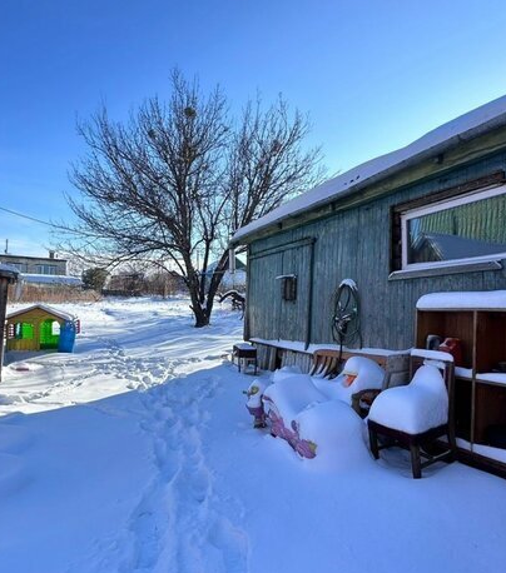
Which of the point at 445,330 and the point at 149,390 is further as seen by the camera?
the point at 149,390

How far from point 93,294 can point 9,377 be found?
23277 millimetres

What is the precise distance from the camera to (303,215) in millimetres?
7066

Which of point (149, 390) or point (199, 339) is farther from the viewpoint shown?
point (199, 339)

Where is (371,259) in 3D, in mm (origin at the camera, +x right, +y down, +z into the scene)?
(1565, -346, 5495)

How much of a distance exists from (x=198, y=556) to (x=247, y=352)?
224 inches

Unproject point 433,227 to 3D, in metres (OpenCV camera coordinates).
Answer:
(2.02, -0.66, 4.70)

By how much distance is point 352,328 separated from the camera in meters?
5.69

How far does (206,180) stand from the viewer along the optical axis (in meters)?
16.9

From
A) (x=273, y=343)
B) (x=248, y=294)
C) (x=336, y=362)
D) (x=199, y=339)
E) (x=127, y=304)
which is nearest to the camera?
(x=336, y=362)

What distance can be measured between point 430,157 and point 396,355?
210cm

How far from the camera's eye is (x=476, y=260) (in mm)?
4082

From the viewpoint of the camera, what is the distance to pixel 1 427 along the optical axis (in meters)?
4.09

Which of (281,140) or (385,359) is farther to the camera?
(281,140)

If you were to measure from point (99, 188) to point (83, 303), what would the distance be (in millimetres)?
12954

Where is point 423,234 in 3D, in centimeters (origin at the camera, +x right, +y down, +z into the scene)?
(197, -59, 483)

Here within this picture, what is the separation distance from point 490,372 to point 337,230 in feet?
11.0

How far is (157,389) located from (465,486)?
501 cm

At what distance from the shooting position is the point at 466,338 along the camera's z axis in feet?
12.4

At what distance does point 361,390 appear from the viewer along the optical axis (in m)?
3.88

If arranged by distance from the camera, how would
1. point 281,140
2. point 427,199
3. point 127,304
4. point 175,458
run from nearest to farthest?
point 175,458, point 427,199, point 281,140, point 127,304

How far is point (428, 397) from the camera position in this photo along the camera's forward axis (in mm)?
3194

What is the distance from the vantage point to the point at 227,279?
59.2 ft
